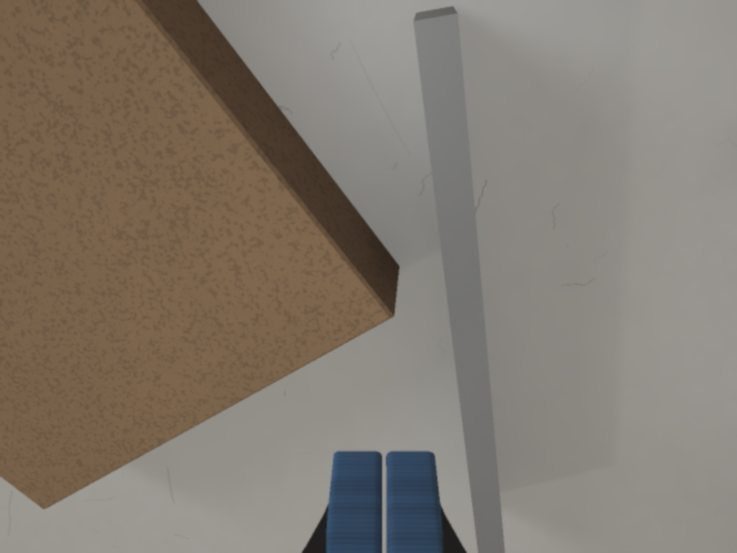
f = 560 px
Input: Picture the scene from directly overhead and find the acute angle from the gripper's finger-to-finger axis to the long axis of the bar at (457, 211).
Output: 81 degrees
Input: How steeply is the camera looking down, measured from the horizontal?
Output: 61 degrees
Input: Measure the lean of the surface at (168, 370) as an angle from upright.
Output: 90 degrees
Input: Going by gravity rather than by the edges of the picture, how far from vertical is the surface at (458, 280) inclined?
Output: 90 degrees
